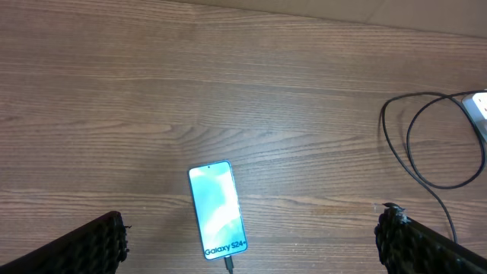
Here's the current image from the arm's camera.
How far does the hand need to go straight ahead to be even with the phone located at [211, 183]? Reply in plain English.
The phone located at [211, 183]: 0.283 m.
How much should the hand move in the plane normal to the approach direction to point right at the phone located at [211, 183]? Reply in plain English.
Go 0.057 m left and 0.190 m down.
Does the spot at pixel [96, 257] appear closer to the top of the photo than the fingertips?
No.
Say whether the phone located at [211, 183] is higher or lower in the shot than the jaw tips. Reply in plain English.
In the shot, the phone located at [211, 183] appears higher than the jaw tips.
